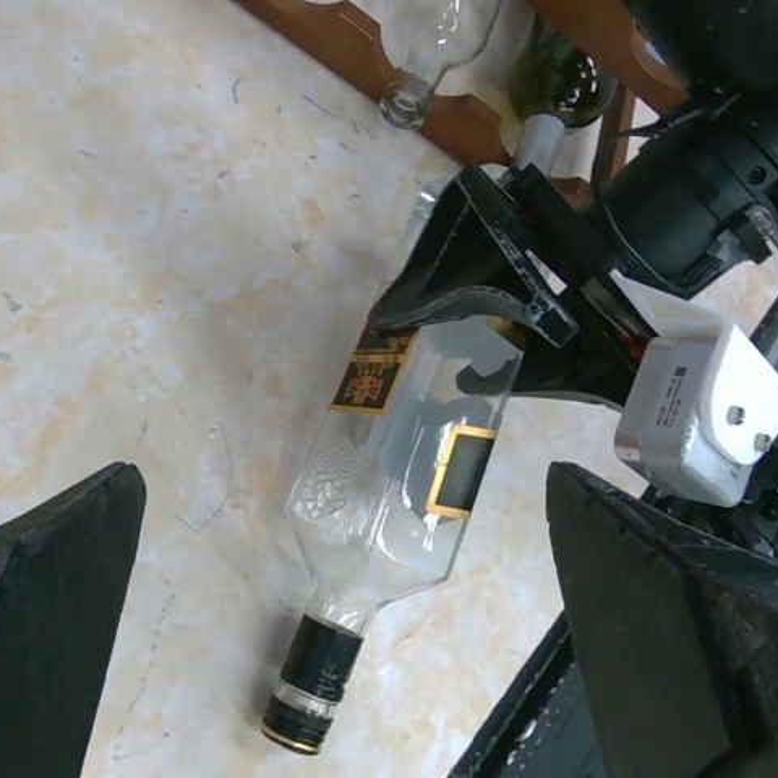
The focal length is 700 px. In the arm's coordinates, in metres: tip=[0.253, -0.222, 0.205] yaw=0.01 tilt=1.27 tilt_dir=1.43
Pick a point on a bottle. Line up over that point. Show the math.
Bottle: pixel (406, 470)
Going straight down, the gripper lands at: (156, 572)
Gap right in the picture ≈ 0.087 m
Gap up in the picture ≈ 0.040 m
Picture right, in the arm's axes = (cos(yaw), sin(yaw)) = (cos(0.01), sin(0.01)) = (1.000, 0.010)
Picture up, in the arm's axes = (-sin(yaw), cos(yaw)) = (-0.010, 1.000)
Move = gap right × picture right + gap up × picture up = 0.087 × (1.000, 0.010) + 0.040 × (-0.010, 1.000) = (0.087, 0.041) m
Target = tip + move = (0.253, -0.222) + (0.087, 0.041) = (0.340, -0.181) m
Length of the move = √(0.087² + 0.041²) = 0.096 m
Lined up before the move (within 0.02 m)? 0.096 ≥ 0.02, so no
